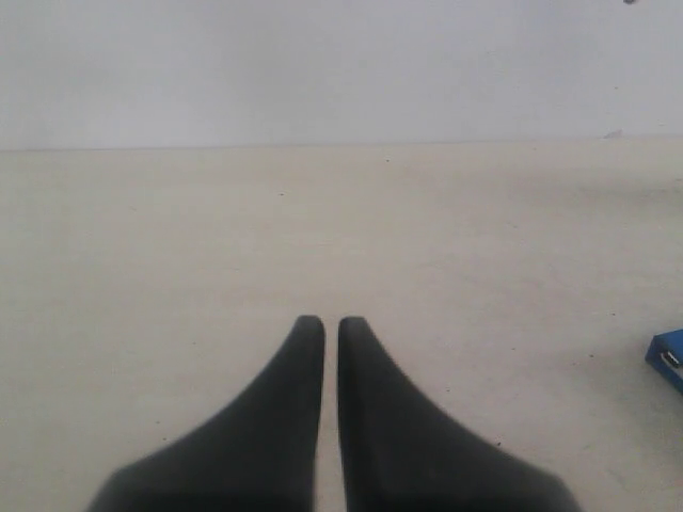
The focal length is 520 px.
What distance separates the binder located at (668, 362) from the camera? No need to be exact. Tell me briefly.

Roughly 34 centimeters.

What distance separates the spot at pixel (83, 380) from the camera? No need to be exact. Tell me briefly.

Roughly 35 centimeters.

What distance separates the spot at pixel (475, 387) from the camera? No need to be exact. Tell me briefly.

Roughly 34 centimeters.

